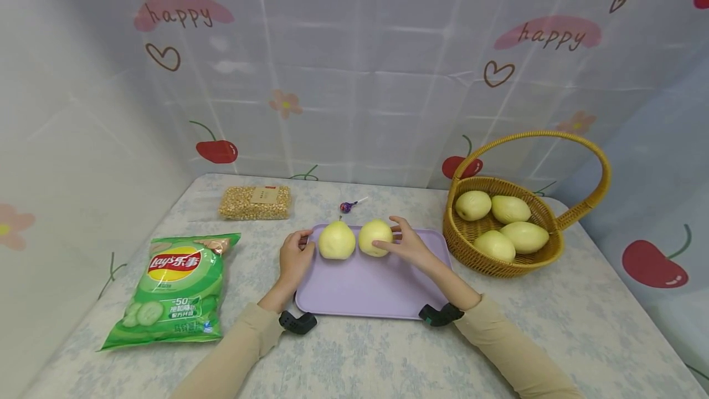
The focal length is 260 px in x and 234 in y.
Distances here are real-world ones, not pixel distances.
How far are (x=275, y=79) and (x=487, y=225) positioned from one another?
590mm

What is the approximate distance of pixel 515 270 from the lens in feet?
1.58

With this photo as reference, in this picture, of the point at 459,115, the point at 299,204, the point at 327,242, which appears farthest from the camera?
the point at 299,204

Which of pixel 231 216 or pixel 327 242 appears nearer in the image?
pixel 327 242

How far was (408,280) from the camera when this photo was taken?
50.9 cm

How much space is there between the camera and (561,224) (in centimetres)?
52.9

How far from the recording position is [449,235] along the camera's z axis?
0.56m

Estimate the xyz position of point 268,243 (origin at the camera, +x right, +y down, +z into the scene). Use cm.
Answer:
(-18.2, 10.6, 57.7)

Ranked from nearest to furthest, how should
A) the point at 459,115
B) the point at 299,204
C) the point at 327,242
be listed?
the point at 327,242 → the point at 459,115 → the point at 299,204

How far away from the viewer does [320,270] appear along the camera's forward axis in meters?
0.52

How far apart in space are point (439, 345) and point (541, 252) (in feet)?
1.01

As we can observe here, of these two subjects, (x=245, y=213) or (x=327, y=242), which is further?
(x=245, y=213)

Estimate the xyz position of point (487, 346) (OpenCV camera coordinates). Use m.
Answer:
(0.203, 0.245, 0.396)

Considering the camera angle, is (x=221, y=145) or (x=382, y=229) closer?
(x=382, y=229)

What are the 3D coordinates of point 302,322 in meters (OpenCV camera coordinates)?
(-0.080, 0.219, 0.425)

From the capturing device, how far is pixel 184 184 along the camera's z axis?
0.68m

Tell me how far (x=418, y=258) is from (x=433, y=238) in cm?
16.1

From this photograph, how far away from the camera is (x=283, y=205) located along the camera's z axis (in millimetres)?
610

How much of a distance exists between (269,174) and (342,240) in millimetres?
337

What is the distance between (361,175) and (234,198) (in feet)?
1.06

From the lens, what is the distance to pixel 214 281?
17.95 inches

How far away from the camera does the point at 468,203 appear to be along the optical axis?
603 millimetres

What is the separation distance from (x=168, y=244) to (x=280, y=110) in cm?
36.8
